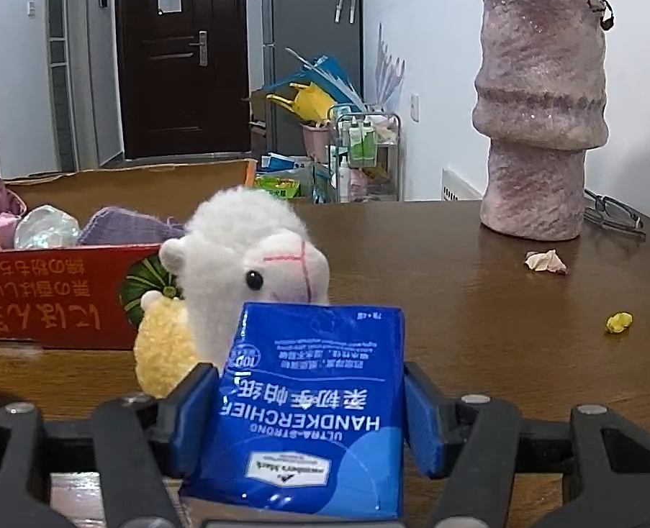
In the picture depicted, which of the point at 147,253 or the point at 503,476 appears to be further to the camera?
the point at 147,253

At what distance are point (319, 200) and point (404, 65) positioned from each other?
763 mm

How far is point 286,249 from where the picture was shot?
6.39 inches

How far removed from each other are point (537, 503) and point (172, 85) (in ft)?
15.799

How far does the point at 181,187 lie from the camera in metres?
0.501

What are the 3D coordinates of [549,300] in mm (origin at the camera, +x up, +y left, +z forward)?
(-28, -167, 375)

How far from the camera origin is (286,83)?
273.8 centimetres

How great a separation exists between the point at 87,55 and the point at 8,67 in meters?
1.250

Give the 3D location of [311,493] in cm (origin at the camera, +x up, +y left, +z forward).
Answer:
(-4.9, 0.3, 10.7)

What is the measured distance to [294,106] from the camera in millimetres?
2619

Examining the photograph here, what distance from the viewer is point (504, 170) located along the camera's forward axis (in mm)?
492

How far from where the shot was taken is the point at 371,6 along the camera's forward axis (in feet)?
8.093

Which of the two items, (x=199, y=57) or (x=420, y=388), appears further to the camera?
(x=199, y=57)

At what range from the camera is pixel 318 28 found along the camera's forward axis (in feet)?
9.168

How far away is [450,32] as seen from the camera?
1367 mm

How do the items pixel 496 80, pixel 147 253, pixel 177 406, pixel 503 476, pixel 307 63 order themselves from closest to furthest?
1. pixel 503 476
2. pixel 177 406
3. pixel 147 253
4. pixel 496 80
5. pixel 307 63

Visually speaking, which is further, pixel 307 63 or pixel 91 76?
pixel 91 76

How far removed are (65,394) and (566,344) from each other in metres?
0.305

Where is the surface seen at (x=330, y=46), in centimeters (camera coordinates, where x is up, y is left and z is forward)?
(121.9, -3.8, 283.9)

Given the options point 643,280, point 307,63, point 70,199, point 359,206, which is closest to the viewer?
point 643,280

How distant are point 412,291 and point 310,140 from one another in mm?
2382

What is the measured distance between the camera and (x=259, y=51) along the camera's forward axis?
4433 mm

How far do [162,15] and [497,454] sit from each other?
491.9 centimetres
